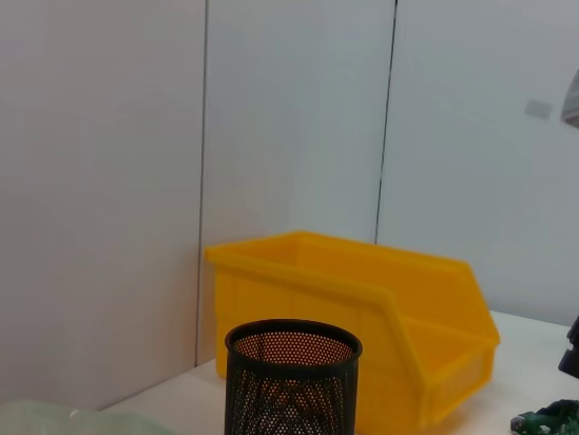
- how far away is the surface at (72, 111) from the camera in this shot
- 44.0 centimeters.
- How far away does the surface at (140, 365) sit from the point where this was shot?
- 53.3 centimeters.
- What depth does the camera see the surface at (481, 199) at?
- 83.6 centimeters.
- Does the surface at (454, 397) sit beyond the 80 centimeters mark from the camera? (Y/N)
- N.
